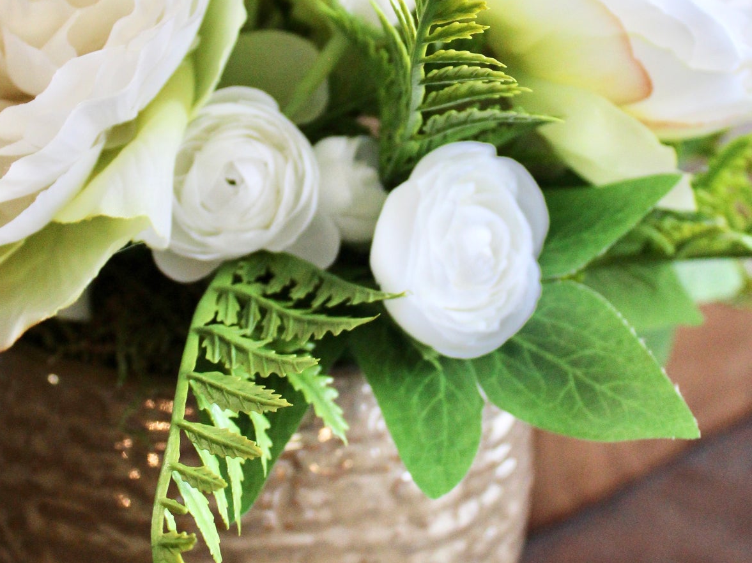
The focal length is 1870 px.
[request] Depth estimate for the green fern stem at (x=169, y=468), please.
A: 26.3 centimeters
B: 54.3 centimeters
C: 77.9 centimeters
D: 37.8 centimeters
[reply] D
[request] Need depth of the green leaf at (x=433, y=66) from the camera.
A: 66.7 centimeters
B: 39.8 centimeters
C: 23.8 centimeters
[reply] B
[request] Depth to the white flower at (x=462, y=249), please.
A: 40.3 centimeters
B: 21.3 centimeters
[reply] A
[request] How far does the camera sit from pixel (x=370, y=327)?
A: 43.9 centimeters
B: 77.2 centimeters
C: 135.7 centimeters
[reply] A
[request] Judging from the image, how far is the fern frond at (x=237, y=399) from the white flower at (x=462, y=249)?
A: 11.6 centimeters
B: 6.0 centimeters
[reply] B
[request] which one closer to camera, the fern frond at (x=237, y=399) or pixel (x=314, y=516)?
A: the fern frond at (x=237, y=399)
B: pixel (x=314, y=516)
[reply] A
